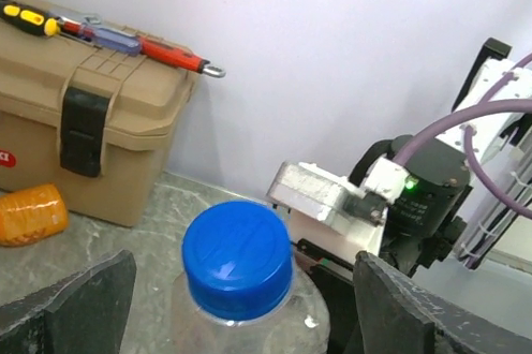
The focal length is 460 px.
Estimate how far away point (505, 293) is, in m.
0.83
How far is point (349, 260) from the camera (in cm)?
26.7
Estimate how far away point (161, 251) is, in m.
0.65
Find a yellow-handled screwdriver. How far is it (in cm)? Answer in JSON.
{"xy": [24, 16], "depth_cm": 55.5}
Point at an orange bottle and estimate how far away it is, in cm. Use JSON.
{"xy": [24, 217], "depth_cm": 56.0}
